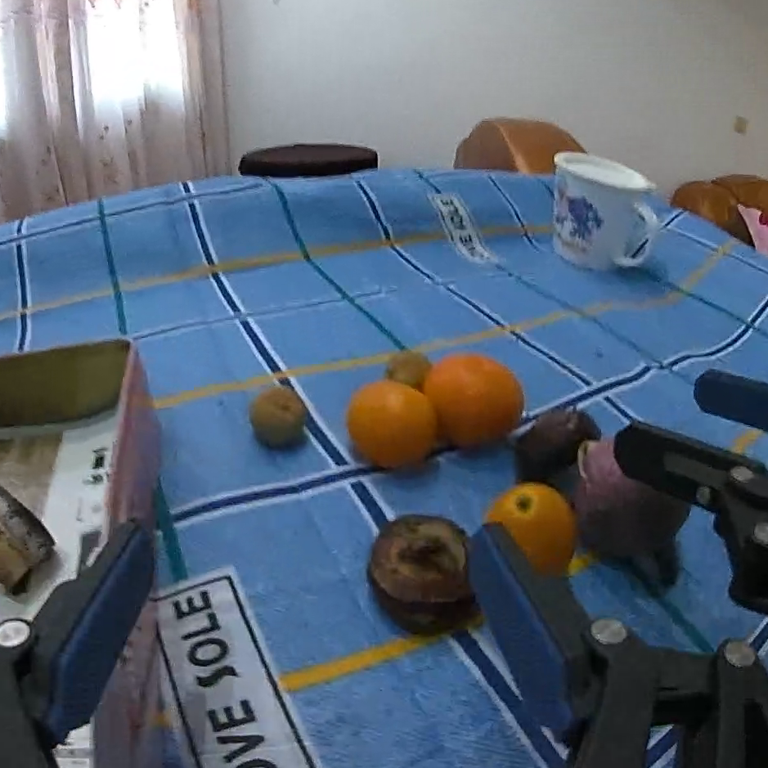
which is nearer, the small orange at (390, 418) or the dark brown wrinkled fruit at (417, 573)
the dark brown wrinkled fruit
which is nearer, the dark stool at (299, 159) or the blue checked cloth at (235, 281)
the blue checked cloth
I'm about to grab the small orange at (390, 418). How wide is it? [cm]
roughly 3.6 centimetres
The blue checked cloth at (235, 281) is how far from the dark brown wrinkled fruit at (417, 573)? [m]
roughly 0.279 metres
